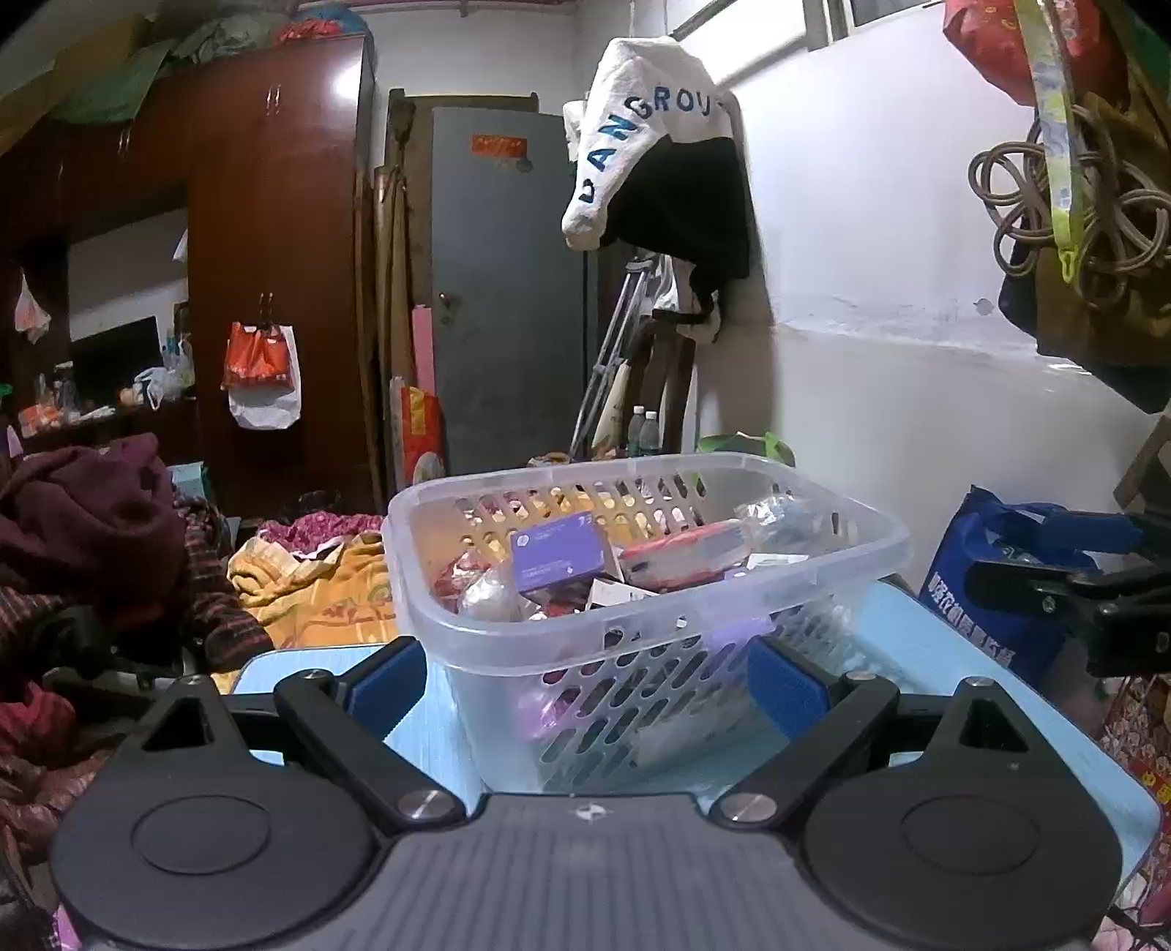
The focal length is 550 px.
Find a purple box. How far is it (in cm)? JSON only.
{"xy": [558, 556], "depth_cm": 31.0}
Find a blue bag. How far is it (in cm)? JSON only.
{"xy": [989, 529], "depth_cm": 63.9}
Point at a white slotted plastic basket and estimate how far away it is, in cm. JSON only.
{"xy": [587, 701], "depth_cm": 23.3}
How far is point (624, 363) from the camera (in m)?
1.823
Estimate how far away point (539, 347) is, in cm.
258.6
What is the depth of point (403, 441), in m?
2.360
